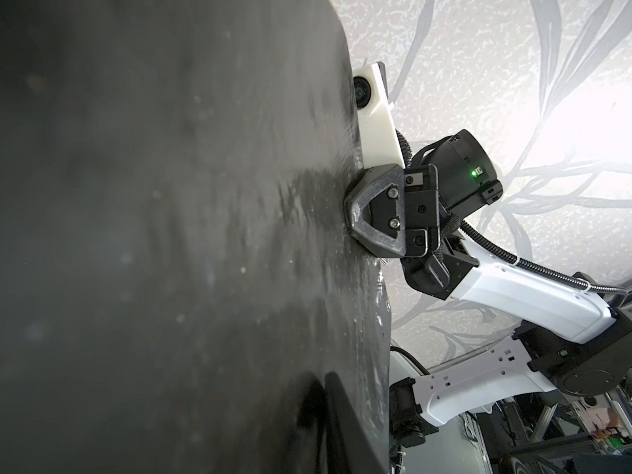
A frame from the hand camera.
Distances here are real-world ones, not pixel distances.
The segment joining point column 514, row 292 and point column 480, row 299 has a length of 1.5 inches.
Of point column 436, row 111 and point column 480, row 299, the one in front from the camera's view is point column 480, row 299.
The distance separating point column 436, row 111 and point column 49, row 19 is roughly 27.0 inches.
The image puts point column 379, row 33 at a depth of 22.3 inches.
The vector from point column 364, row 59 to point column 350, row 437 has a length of 26.5 inches.
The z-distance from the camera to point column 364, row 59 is 23.2 inches.
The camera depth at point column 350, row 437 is 2.5 inches.
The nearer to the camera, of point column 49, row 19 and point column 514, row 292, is point column 49, row 19.
